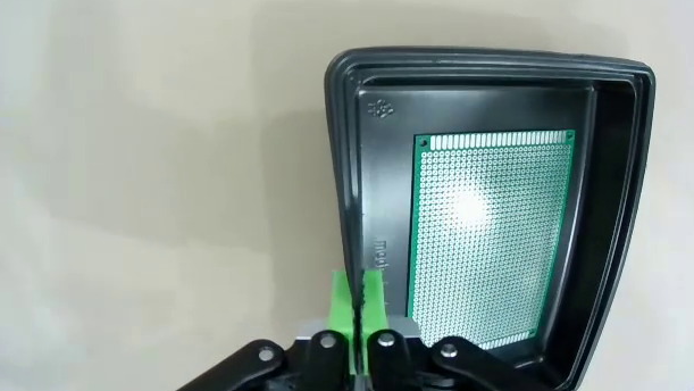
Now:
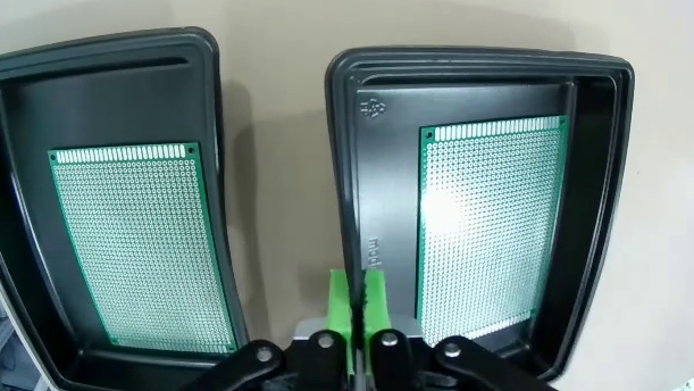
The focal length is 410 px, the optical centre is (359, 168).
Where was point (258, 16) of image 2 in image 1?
out of view
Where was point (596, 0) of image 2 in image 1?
[46, 41]
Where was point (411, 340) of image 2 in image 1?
on the gripper
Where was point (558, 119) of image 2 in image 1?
moved
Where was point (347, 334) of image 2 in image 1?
on the gripper
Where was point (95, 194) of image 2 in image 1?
out of view
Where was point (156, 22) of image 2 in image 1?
out of view
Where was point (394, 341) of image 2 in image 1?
on the gripper
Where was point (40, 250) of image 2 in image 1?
out of view
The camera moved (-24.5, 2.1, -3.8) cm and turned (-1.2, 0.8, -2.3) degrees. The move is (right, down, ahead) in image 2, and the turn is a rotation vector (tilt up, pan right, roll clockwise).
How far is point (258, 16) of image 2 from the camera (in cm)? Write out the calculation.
Same point in image 1: out of view, so can't triangulate
Depth: about 15.1 cm
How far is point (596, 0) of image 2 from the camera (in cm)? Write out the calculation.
Same point in image 1: (46, 41)
Lens distortion: too large to triangulate
Depth: about 16.4 cm
